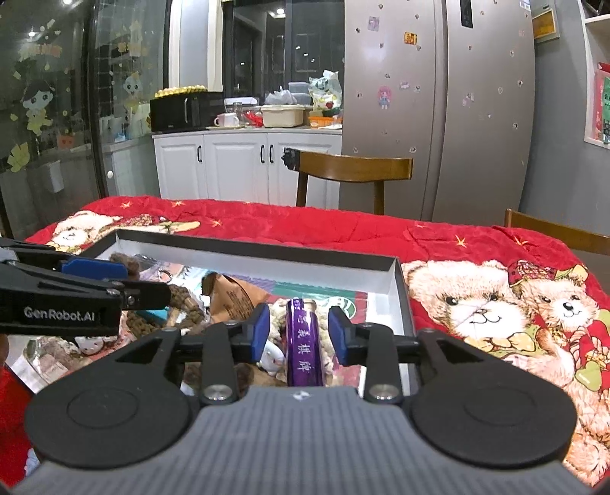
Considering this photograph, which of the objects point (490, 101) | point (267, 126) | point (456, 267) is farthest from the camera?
point (267, 126)

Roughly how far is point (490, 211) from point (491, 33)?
0.861 metres

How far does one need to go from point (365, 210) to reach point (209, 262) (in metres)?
1.102

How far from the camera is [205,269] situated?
281 millimetres

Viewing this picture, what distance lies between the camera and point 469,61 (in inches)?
34.57

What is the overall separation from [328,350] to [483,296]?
18.5 cm

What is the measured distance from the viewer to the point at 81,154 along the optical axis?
4.315ft

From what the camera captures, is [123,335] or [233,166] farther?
[233,166]

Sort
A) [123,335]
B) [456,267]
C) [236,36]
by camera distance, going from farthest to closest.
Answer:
[236,36]
[456,267]
[123,335]

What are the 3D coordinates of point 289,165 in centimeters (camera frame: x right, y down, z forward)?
(-4.6, -27.7, 100.6)

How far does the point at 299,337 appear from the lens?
171 mm

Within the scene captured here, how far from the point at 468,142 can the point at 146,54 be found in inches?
88.43

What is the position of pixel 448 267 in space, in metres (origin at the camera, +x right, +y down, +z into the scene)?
(0.167, 0.030, 0.294)

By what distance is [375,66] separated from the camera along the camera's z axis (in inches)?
39.48

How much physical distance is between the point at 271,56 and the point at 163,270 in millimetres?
2126

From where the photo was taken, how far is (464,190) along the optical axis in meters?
1.138

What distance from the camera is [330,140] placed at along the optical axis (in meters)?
1.533

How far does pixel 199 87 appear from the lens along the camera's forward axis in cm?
173.2

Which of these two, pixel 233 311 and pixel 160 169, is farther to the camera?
pixel 160 169

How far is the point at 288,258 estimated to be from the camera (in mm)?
265

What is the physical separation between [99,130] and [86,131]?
0.294ft

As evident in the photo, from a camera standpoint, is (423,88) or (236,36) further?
(236,36)

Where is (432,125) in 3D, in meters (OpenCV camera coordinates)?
(0.560, -0.502, 1.059)
